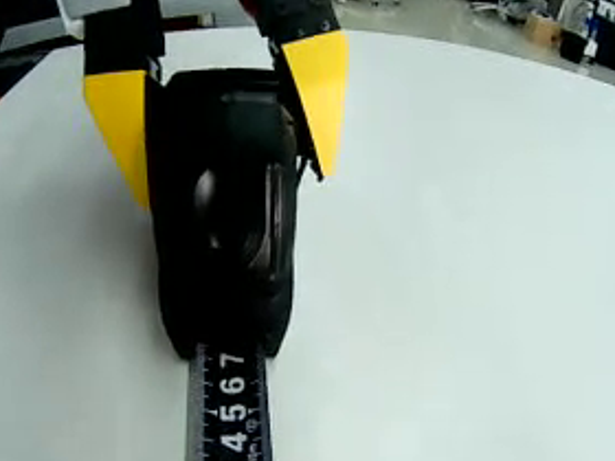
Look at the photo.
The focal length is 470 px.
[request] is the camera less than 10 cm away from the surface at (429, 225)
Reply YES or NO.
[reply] NO
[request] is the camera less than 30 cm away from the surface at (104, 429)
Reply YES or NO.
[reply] YES
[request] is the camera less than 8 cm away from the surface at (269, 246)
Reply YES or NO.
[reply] NO
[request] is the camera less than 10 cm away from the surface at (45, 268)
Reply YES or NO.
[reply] NO
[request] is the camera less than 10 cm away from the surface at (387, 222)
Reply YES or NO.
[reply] NO
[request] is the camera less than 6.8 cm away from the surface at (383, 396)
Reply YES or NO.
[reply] NO
